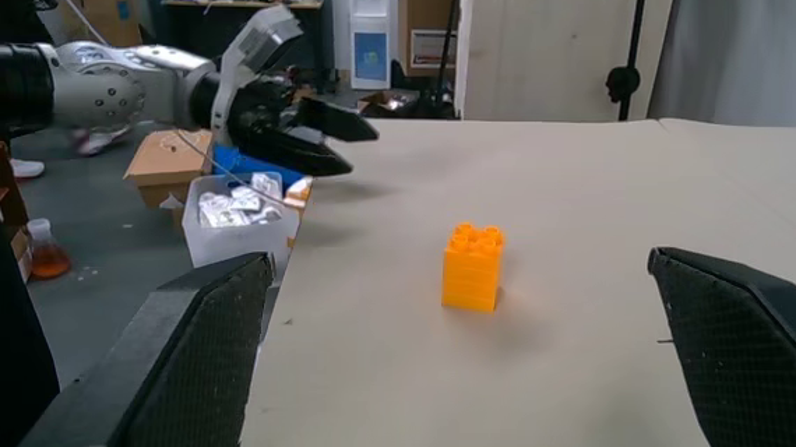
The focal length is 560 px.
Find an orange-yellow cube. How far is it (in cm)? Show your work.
Location: (472, 253)
Edge pixels: (467, 308), (476, 228)
Size in the image = √((476 − 467)² + (308 − 228)²) = 81 px
Actual size ≈ 4.7 cm
Depth = focal length × actual size / size in the image = 560 × 4.7 / 81 = 32.5 cm
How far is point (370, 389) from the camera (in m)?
0.263
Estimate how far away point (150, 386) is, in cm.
6.1
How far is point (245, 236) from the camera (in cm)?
135.2
